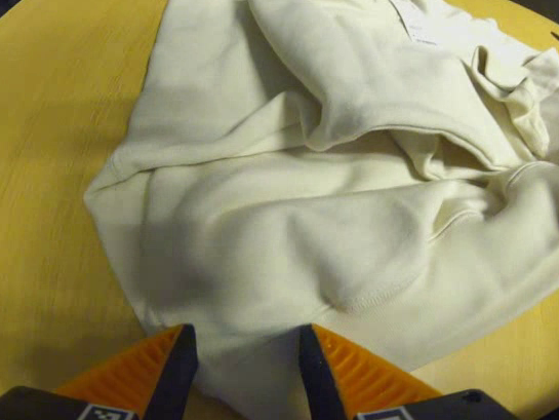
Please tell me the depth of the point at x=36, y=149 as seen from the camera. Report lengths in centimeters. ~17.1cm.
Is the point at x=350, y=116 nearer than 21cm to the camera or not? Yes.
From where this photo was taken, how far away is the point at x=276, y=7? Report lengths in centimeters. ~19.8cm.
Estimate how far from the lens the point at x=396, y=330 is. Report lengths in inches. ~5.0in.
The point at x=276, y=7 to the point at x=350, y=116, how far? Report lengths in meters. ~0.143m.
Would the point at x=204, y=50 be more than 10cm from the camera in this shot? Yes.
